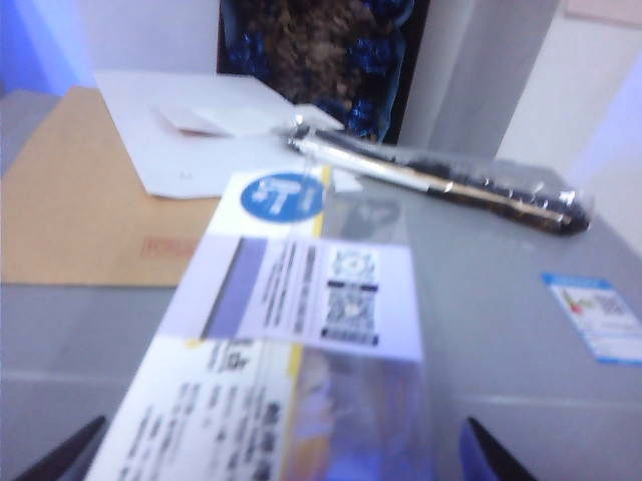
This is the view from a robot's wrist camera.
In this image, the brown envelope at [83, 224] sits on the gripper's left.
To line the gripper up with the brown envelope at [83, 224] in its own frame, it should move 0.111 metres to the left and 0.021 metres down.
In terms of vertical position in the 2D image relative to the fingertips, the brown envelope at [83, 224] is further up.
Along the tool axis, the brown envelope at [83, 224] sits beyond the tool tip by 0.132 metres.
